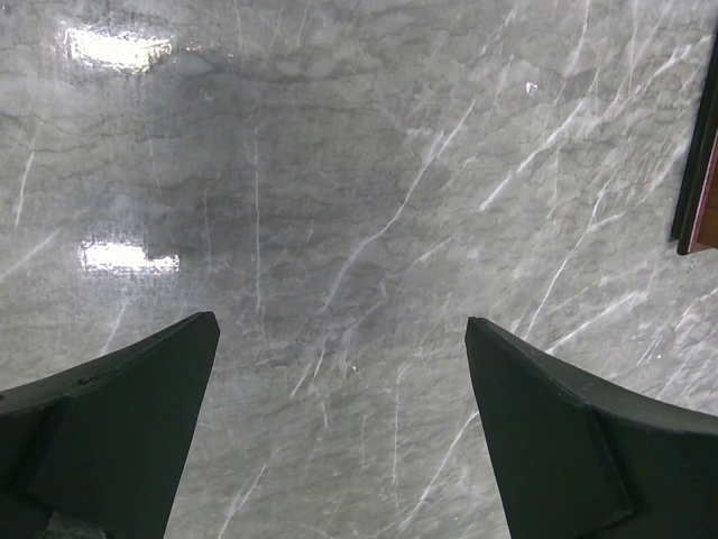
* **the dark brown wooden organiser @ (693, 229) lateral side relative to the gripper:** right
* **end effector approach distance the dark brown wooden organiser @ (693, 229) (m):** 0.123
